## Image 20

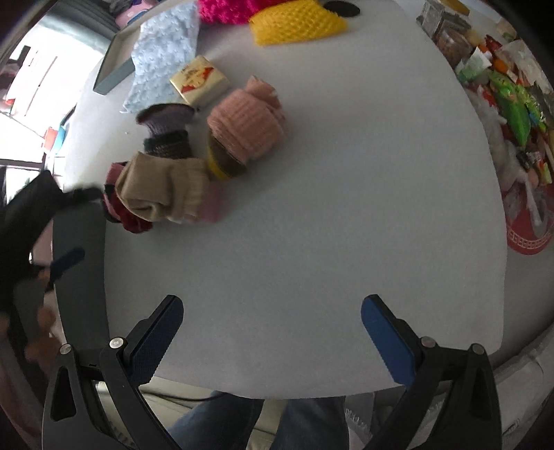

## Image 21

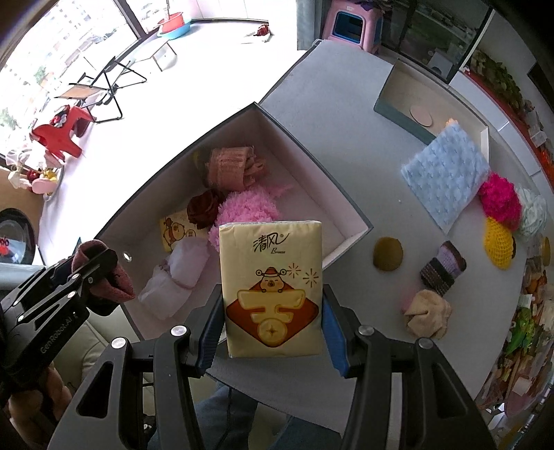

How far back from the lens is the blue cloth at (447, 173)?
10.8 inches
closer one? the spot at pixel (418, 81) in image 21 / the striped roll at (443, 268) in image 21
The striped roll at (443, 268) in image 21
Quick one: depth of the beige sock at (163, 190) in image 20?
5.7 inches
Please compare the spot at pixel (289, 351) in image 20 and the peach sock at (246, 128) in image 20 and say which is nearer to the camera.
The peach sock at (246, 128) in image 20
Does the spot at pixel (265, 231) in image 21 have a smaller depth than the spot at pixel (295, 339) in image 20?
Yes
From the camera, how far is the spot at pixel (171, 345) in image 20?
9.2 inches
